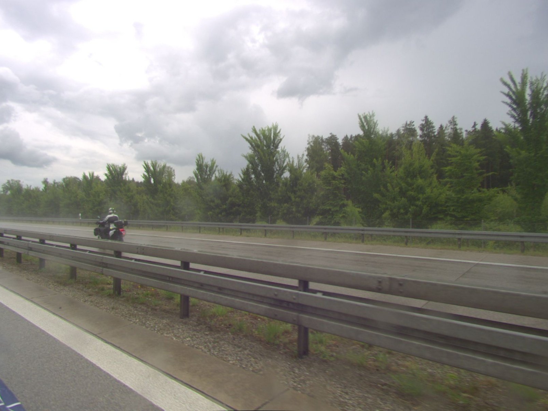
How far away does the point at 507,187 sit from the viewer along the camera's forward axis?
630 inches

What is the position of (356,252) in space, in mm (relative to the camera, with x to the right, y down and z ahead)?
(3081, 1719, 13031)

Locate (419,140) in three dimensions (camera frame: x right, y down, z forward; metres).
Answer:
(7.42, -3.23, 17.94)

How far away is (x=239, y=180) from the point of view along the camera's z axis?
26.2m

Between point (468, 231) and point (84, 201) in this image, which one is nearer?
point (468, 231)

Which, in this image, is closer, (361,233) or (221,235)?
(361,233)

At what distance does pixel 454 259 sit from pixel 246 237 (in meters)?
11.9

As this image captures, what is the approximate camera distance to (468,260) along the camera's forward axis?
10983 mm

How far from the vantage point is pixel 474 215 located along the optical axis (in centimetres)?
1657

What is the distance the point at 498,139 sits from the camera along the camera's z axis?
16.4 meters

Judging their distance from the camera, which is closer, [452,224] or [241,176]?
[452,224]

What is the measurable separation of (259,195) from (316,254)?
13.0 meters

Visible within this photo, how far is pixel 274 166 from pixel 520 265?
1606 cm

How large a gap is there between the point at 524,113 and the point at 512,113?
44cm

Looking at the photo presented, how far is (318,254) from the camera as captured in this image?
12.2 m

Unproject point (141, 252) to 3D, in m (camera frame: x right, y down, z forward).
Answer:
(-4.76, 1.63, 12.00)

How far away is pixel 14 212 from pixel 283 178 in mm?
57345

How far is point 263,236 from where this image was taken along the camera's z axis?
19743 mm

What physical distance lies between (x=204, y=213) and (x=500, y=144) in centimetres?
2062

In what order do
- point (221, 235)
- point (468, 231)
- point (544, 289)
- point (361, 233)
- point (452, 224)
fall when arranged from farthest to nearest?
point (221, 235), point (452, 224), point (361, 233), point (468, 231), point (544, 289)

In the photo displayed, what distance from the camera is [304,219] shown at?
22116 millimetres

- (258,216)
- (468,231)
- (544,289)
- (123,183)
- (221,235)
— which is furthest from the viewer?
(123,183)

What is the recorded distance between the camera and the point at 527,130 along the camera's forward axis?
14955 millimetres
